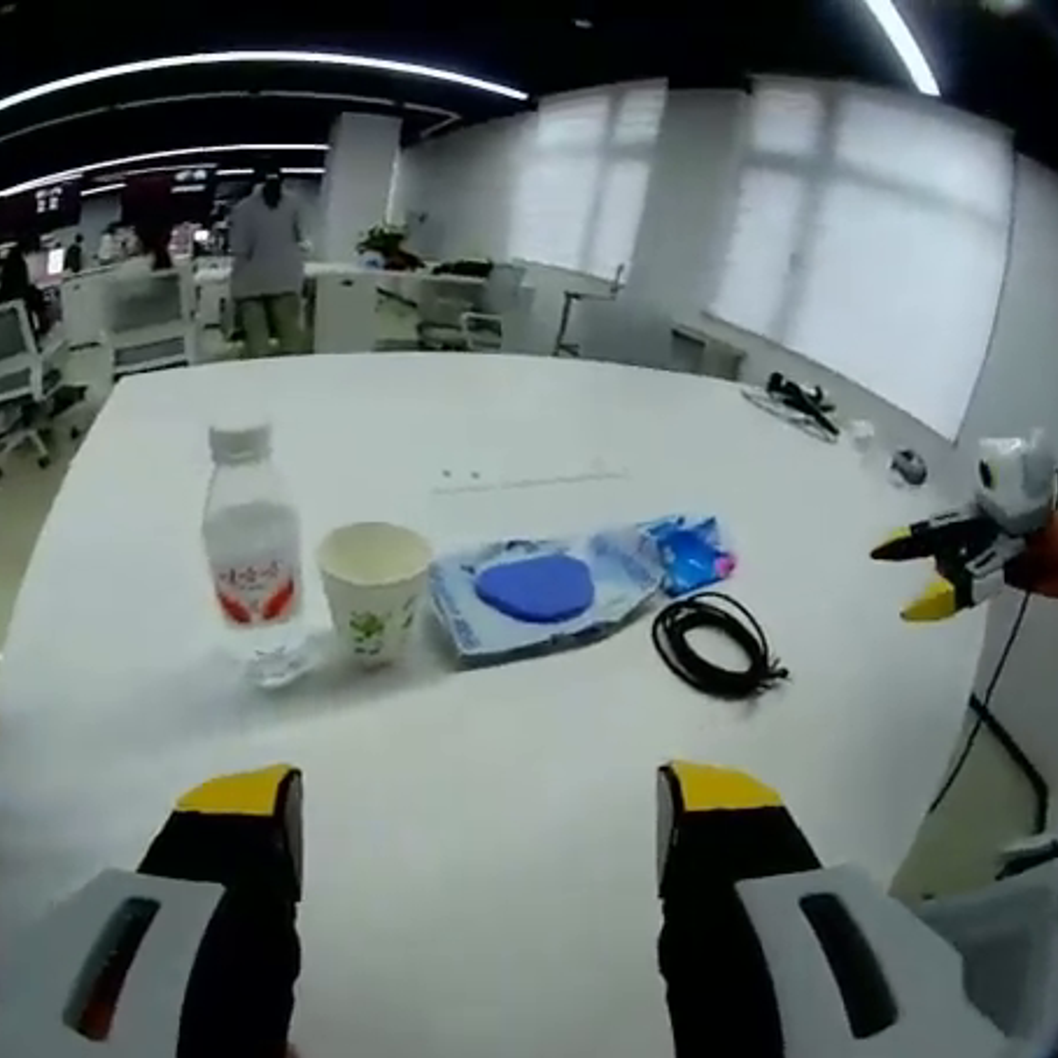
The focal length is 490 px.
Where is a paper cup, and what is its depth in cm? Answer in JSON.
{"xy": [374, 588], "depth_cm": 28.3}
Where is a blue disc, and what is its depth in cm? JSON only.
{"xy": [534, 588], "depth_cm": 40.9}
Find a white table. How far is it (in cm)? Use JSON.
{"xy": [488, 933], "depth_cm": 19.8}
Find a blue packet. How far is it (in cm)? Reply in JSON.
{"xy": [681, 555], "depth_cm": 49.6}
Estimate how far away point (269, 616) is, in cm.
26.0
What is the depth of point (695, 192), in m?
2.38
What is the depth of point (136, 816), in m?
0.20
